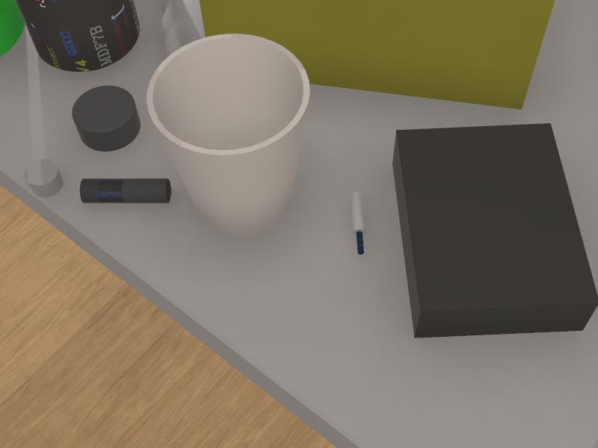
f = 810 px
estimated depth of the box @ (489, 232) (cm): 42
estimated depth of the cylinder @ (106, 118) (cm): 48
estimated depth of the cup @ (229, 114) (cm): 46
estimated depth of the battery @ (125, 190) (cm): 46
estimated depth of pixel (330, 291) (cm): 44
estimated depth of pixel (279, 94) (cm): 44
